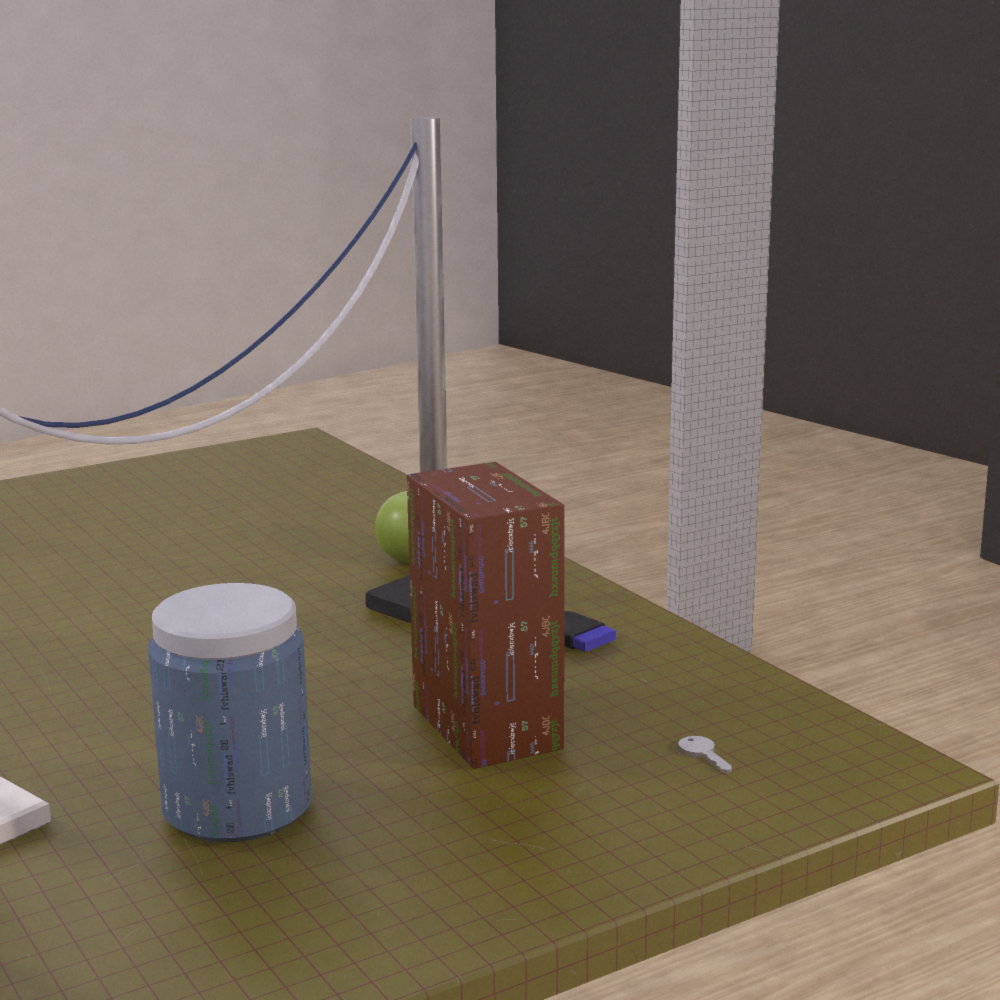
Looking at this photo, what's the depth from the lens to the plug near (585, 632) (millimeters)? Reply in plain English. Roughly 1139mm from the viewpoint.
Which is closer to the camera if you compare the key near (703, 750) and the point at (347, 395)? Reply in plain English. Pretty sure it's the key near (703, 750).
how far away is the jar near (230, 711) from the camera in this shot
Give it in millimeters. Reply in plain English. About 857mm from the camera.
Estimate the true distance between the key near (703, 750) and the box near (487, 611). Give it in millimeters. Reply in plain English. It comes to 163mm.
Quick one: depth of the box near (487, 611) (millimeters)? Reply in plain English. The depth is 938mm.
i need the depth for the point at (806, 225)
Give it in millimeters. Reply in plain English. It's 3986mm away.
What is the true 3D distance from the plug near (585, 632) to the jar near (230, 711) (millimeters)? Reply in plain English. Close to 348mm.
